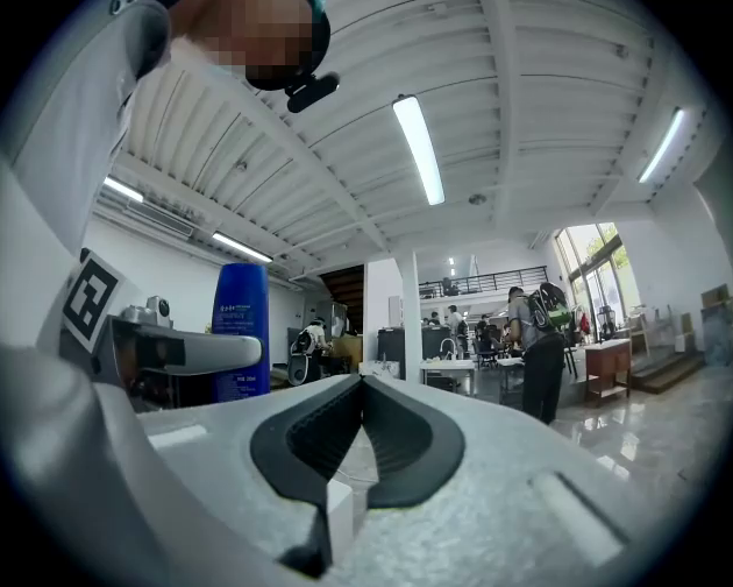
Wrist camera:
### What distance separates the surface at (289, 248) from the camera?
2.86 metres.

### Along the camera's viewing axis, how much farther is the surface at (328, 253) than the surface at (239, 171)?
1.97 metres.

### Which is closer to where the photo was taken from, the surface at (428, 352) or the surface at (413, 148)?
The surface at (413, 148).

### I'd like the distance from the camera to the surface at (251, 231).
2.48 metres.

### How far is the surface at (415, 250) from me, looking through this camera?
2.83 metres.

